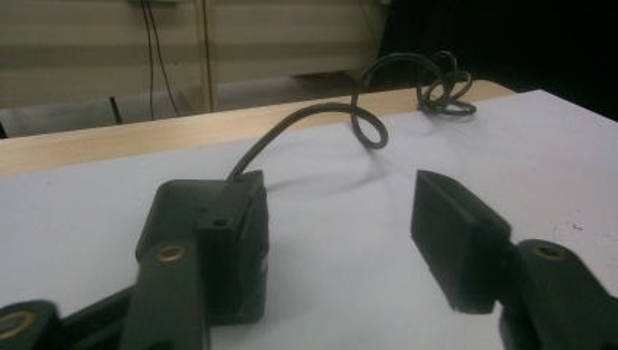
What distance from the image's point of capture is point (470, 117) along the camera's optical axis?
43.5 cm

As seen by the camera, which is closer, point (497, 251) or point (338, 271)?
point (497, 251)

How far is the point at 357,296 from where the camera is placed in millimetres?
202

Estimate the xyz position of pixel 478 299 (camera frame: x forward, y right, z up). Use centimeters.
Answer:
(7.6, 4.1, -3.0)

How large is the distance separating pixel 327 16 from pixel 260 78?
420 mm

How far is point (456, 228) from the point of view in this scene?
7.8cm

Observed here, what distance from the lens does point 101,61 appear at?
45.28 inches

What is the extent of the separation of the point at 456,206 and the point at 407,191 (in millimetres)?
219

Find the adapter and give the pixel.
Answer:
(244, 241)

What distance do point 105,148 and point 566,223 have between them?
44.9cm

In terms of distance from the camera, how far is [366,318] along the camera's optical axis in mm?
191

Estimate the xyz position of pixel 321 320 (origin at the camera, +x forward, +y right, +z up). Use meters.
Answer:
(0.187, 0.007, -0.086)

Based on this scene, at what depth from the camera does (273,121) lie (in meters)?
0.401

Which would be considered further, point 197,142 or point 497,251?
point 197,142

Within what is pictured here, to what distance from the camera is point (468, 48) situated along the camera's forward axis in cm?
129.9

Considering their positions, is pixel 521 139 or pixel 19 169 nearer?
pixel 19 169

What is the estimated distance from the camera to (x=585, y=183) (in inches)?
13.36

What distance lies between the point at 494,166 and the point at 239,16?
49.08 inches
